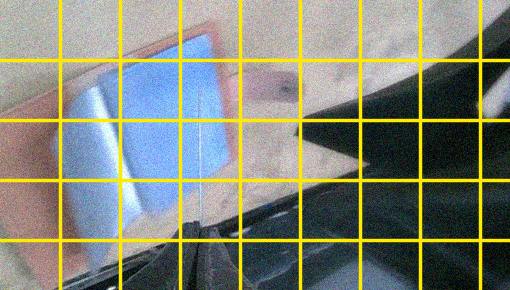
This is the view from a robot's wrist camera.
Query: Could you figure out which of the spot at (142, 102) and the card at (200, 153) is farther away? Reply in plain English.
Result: Comparing the card at (200, 153) and the spot at (142, 102), the more distant object is the card at (200, 153).
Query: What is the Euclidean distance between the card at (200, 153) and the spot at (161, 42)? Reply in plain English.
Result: The straight-line distance between the card at (200, 153) and the spot at (161, 42) is 77 mm.
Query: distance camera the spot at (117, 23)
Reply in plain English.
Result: The camera is separated from the spot at (117, 23) by 224 mm.
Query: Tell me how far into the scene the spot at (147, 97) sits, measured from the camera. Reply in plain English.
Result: The camera depth at the spot at (147, 97) is 239 mm.
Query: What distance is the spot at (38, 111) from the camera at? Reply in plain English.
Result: From where the picture was taken, the spot at (38, 111) is about 207 mm away.
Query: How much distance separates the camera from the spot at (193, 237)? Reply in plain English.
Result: Measured from the camera, the spot at (193, 237) is 122 mm away.
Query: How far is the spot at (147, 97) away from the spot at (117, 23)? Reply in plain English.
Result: The 3D distance between the spot at (147, 97) and the spot at (117, 23) comes to 43 mm.
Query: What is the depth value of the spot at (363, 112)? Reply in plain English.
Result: The depth of the spot at (363, 112) is 230 mm.
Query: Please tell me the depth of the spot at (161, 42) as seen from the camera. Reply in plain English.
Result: The spot at (161, 42) appears at a camera distance of 244 mm.
